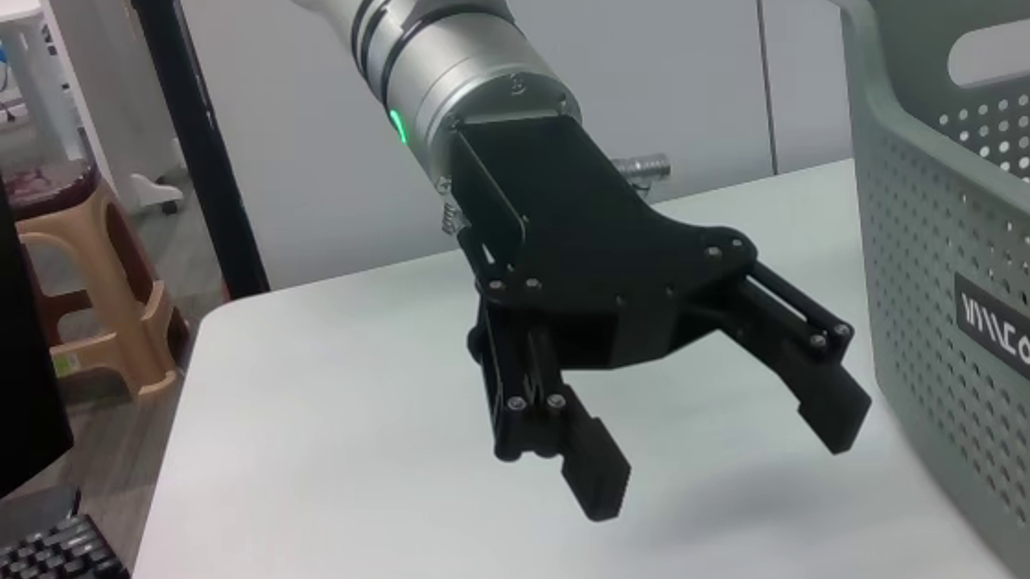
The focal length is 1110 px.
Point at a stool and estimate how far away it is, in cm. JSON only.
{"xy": [67, 209], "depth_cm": 212.1}
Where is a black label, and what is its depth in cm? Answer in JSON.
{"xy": [1005, 332], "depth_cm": 35.9}
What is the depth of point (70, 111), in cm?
349.1
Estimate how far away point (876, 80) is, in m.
0.416
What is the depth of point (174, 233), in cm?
307.4
